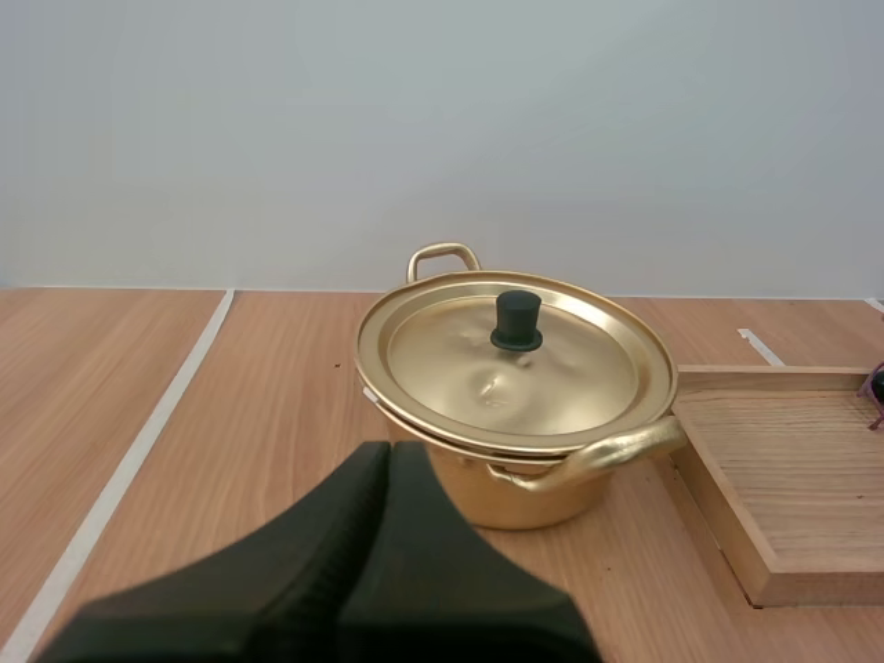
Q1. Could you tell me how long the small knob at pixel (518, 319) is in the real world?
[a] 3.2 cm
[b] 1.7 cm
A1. a

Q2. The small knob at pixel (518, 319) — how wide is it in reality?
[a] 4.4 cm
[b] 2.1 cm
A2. b

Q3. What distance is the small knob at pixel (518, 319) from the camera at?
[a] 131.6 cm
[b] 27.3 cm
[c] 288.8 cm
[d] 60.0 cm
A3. b

